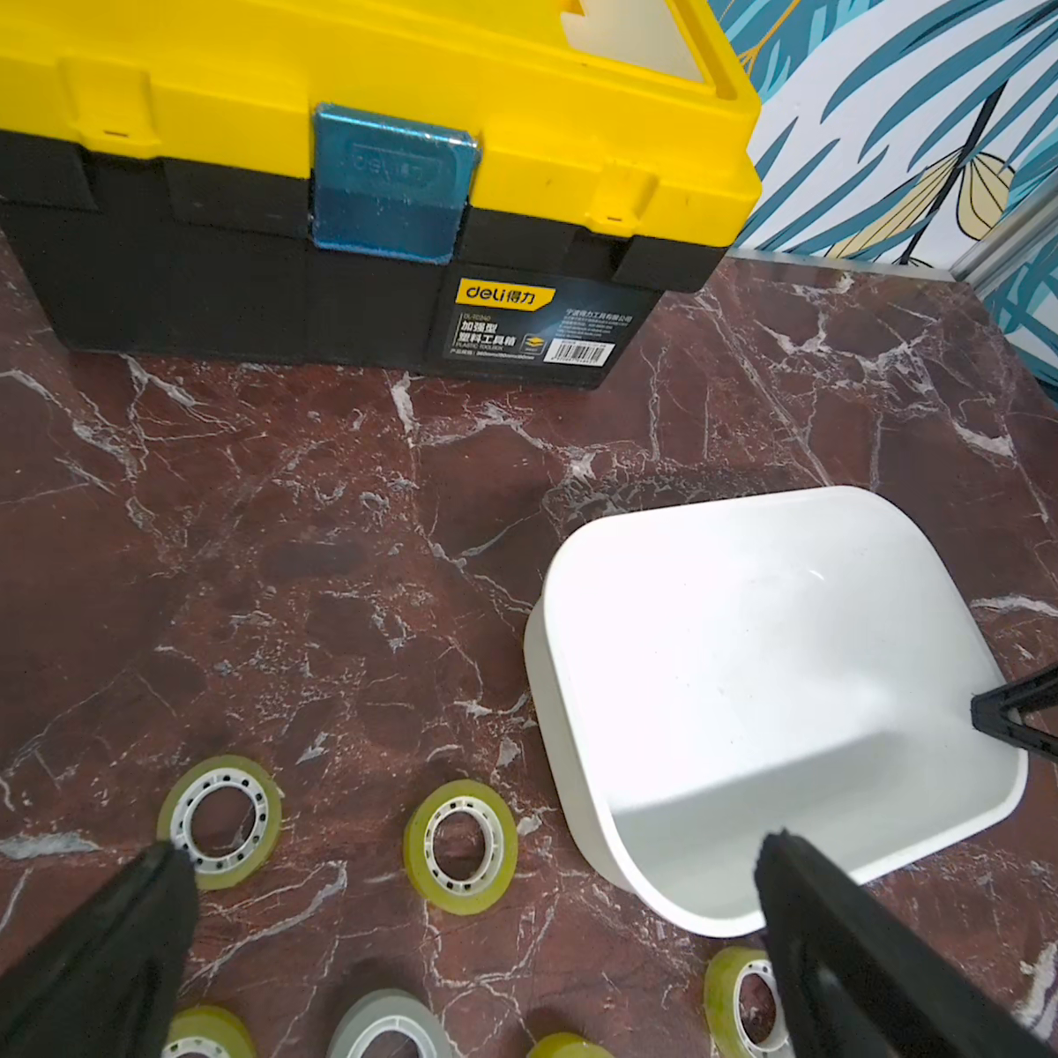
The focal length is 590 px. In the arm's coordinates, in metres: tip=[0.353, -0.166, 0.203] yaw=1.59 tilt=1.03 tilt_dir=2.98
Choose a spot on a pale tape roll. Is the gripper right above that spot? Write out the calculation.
Pale tape roll: at (384, 1011)
Going straight down, the gripper lands at: (345, 886)
Gap right in the image ≈ 0.016 m
Gap up in the image ≈ -0.038 m
Image right, in the arm's axes = (cos(yaw), sin(yaw)) = (cos(1.59), sin(1.59)) = (-0.019, 1.000)
Image up, in the arm's axes = (-sin(yaw), cos(yaw)) = (-1.000, -0.019)
Move = gap right * image right + gap up * image up = 0.016 * (-0.019, 1.000) + (-0.038) * (-1.000, -0.019) = (0.038, 0.017) m
Goal = tip + move = (0.353, -0.166) + (0.038, 0.017) = (0.391, -0.149) m
Distance to move = sqrt(0.038^2 + 0.017^2) = 0.042 m
Lined up (within 0.02 m)? 0.042 >= 0.02, so no
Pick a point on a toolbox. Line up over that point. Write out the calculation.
Toolbox: at (420, 185)
Going straight down, the gripper lands at: (345, 886)
Gap right in the image ≈ -0.010 m, ignoring height (the point only appears right of the landing spot because of the viewpoint)
Gap up in the image ≈ 0.238 m
Image right, in the arm's axes = (cos(yaw), sin(yaw)) = (cos(1.59), sin(1.59)) = (-0.019, 1.000)
Image up, in the arm's axes = (-sin(yaw), cos(yaw)) = (-1.000, -0.019)
Move = gap right * image right + gap up * image up = -0.010 * (-0.019, 1.000) + 0.238 * (-1.000, -0.019) = (-0.238, -0.015) m
Goal = tip + move = (0.353, -0.166) + (-0.238, -0.015) = (0.115, -0.181) m
Distance to move = sqrt((-0.238)^2 + (-0.015)^2) = 0.238 m
Lined up before the move (within 0.02 m)? 0.238 >= 0.02, so no
